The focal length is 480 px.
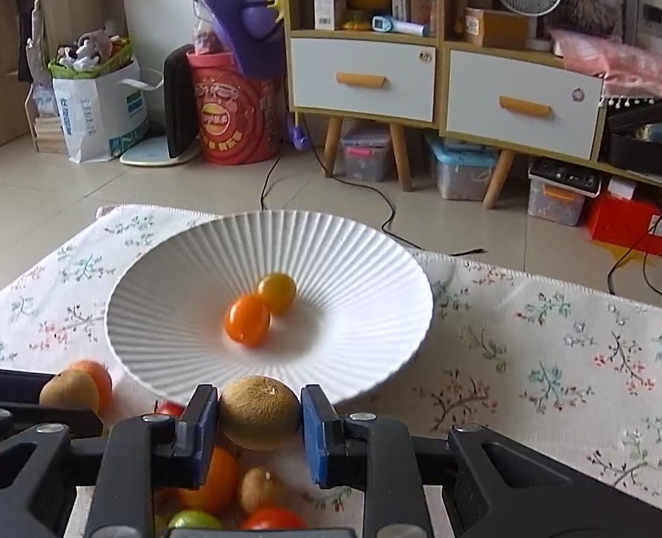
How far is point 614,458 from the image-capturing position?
239mm

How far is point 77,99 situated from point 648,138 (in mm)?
1586

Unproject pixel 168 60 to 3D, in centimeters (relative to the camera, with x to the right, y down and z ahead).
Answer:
(-42.4, -57.6, 118.1)

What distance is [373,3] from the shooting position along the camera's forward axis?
1.09m

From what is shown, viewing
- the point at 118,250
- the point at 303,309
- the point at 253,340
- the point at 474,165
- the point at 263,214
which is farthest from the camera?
the point at 474,165

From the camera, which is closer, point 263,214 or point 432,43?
point 263,214

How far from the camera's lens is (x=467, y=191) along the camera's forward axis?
118.2 centimetres

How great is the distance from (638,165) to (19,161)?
1.98 m

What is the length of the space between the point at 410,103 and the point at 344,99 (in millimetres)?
159

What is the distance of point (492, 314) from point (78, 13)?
67.60 inches

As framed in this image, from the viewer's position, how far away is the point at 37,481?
0.06 meters

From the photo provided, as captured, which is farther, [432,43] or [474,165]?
[474,165]

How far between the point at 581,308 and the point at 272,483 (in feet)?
0.89

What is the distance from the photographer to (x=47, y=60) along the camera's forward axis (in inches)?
52.99

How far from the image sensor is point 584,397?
280mm

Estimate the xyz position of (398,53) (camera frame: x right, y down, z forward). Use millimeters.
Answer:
(163, -480, 1009)

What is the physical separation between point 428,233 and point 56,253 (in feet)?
2.68

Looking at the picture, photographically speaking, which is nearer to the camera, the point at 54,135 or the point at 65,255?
the point at 65,255

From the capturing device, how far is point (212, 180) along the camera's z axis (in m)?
1.29

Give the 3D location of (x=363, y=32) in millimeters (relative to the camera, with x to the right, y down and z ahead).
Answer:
(90, -537, 1012)

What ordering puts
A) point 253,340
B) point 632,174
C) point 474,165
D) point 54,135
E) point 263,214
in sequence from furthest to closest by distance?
point 54,135
point 474,165
point 632,174
point 263,214
point 253,340

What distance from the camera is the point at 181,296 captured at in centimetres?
32.4

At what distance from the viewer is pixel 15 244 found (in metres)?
1.04
